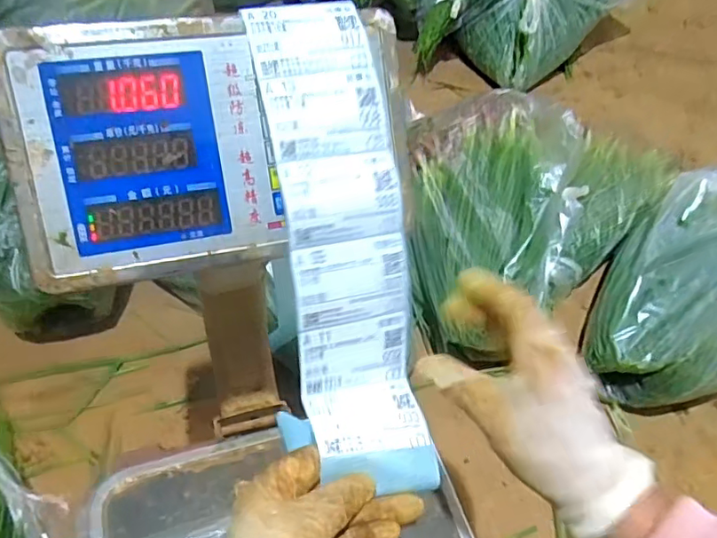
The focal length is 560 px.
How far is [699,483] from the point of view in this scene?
780 millimetres

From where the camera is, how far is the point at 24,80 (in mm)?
301

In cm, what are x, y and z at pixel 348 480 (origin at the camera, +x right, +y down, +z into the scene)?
(-0.6, 11.9, 31.6)

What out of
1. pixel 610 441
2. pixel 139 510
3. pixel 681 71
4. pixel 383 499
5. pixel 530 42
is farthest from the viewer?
pixel 681 71

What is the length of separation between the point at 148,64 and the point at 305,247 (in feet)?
0.462

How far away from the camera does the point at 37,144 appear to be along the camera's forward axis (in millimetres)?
308

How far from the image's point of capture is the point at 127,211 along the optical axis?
0.330 metres

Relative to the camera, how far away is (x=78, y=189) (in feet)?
1.050

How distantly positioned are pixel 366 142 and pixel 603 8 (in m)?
1.206

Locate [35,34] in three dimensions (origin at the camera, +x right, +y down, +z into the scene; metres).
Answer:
(-0.177, -0.128, 0.299)

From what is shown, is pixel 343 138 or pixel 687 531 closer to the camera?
pixel 687 531

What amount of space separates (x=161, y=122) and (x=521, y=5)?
1095mm

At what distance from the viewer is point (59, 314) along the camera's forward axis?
0.720 metres

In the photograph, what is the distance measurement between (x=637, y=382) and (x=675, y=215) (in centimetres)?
25.5

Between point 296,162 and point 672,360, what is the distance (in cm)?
62.5

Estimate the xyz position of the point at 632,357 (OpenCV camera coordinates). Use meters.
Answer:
(0.368, 0.119, 0.765)

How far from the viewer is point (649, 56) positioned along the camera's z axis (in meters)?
1.370

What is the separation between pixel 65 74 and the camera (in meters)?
0.307

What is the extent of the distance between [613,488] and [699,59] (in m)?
1.446

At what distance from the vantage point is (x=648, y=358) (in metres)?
0.750

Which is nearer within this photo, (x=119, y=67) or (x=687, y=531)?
(x=687, y=531)

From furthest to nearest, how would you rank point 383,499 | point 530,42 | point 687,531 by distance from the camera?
point 530,42 → point 383,499 → point 687,531

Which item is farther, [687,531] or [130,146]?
[130,146]
